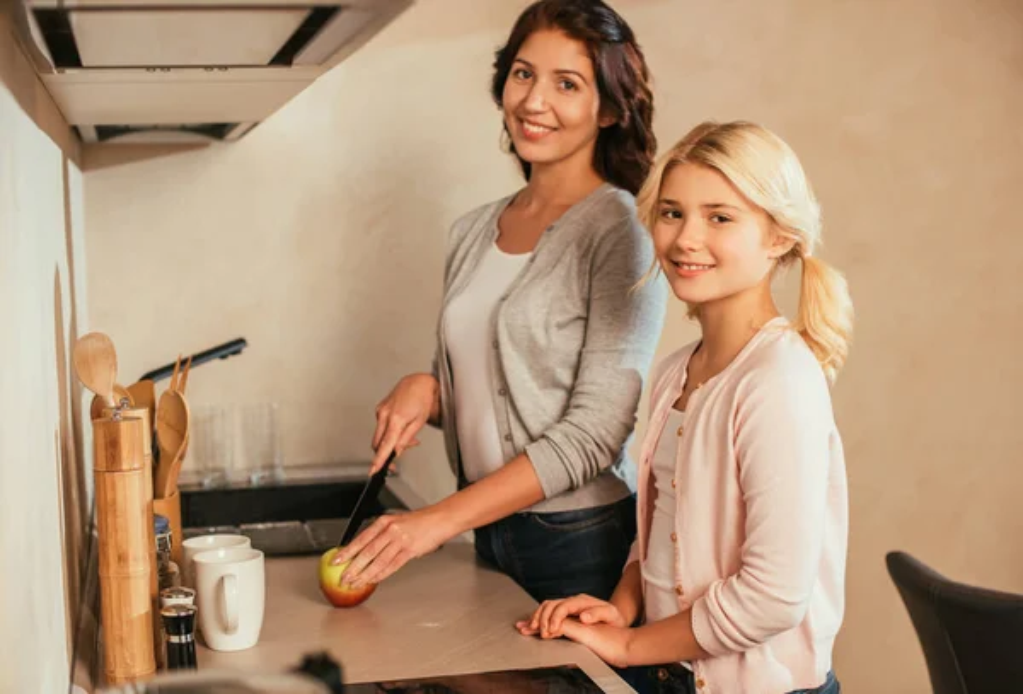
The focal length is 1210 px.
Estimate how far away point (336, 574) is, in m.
1.471
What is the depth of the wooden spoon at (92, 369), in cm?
121.0
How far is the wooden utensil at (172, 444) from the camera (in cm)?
144.3
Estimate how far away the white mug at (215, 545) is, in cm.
137.2
